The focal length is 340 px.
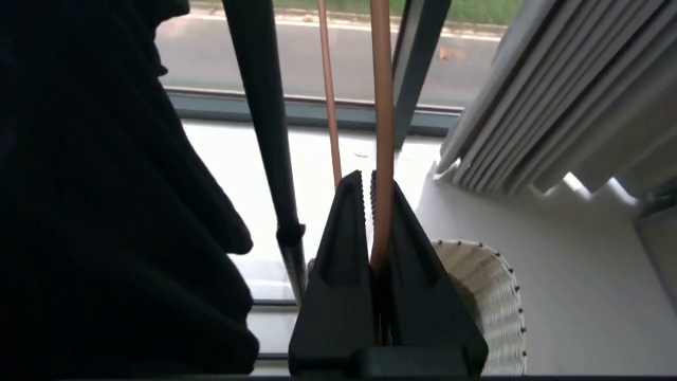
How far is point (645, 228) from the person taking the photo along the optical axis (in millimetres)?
1288

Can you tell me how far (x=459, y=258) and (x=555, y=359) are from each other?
26.65 inches

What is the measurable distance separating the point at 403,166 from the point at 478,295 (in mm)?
696

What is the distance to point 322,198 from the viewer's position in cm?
131.8

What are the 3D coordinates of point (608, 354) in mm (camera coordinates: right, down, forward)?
(869, 523, 1078)

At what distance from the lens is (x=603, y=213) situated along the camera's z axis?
1293mm

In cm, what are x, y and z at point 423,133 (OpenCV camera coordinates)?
(36.3, -23.5, 143.2)

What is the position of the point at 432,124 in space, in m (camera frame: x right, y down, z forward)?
(0.392, -0.270, 1.405)

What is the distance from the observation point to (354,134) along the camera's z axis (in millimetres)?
1467

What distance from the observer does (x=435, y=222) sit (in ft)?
4.186

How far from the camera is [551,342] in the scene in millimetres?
1084

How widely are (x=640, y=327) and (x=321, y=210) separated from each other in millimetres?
1137

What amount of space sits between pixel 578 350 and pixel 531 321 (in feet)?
0.497

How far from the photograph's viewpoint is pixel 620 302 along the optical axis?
1146 mm

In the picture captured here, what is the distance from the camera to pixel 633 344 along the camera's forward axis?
3.593ft

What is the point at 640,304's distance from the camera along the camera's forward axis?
1.147 meters
